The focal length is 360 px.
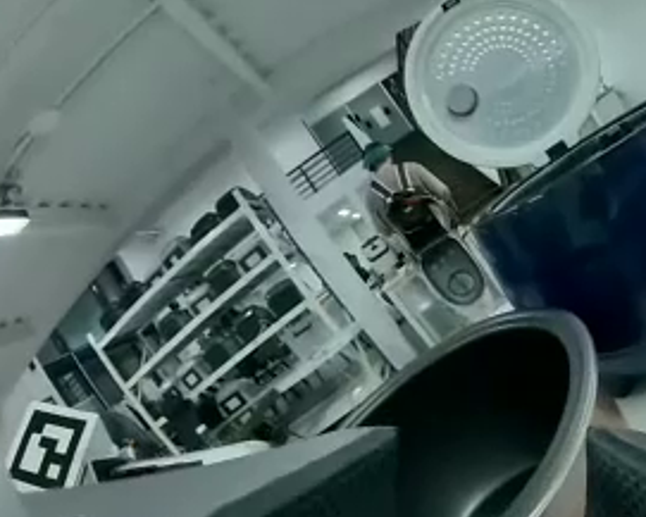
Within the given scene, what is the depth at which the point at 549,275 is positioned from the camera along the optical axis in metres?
0.226

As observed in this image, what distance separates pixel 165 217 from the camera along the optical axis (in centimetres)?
573.4

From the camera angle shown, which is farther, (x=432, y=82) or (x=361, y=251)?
(x=361, y=251)

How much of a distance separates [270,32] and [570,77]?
2.944 meters

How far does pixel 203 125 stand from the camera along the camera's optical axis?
11.218 ft

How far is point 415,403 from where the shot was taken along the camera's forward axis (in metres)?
0.287

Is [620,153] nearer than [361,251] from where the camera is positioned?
Yes

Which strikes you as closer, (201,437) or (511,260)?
(511,260)

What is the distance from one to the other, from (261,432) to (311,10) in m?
3.563

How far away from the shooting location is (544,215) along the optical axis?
212 mm

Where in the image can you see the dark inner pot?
(475, 468)

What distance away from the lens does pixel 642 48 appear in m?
2.128

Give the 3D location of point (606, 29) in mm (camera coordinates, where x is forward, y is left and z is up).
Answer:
(2445, -2577, 2407)

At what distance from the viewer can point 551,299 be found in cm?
23.2

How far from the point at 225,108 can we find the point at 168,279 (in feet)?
5.042

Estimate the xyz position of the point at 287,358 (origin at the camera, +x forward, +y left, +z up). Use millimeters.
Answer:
(3605, 366, -941)

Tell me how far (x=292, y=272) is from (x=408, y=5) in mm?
2592

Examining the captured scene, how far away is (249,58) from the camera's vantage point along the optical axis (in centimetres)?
296.0
